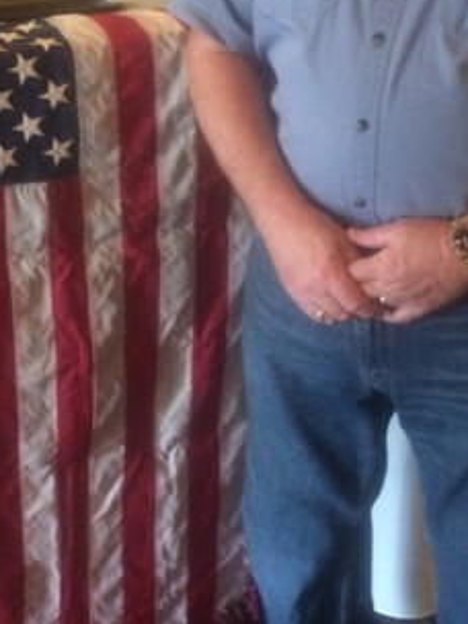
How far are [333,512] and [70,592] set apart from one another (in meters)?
0.41

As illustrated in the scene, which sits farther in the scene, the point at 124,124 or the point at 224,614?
the point at 224,614

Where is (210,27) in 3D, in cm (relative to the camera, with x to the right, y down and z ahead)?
(-3, -35, 129)

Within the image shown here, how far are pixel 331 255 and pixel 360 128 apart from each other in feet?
0.46

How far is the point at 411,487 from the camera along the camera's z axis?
1.71 meters

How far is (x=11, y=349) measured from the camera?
1379 mm

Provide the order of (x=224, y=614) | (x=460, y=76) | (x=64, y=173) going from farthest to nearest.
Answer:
(x=224, y=614) > (x=64, y=173) > (x=460, y=76)

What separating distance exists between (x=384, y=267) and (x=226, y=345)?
16.8 inches

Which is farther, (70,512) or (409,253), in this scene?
(70,512)

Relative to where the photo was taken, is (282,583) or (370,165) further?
(282,583)

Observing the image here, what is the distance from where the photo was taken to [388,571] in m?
1.81

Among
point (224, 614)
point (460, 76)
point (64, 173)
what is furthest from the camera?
point (224, 614)

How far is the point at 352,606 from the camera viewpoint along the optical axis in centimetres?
155

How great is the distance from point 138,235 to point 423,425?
426mm

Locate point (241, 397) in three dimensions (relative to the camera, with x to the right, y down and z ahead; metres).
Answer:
(0.01, 0.12, 1.58)

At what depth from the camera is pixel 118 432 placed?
1505mm

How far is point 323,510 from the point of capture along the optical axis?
1431mm

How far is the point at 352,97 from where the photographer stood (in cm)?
116

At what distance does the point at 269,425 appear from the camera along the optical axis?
4.63 ft

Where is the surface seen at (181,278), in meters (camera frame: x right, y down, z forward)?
(-0.07, -0.05, 1.46)

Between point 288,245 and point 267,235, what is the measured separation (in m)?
0.04

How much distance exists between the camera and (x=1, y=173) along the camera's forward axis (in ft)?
4.18

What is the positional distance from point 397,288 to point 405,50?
0.25 meters
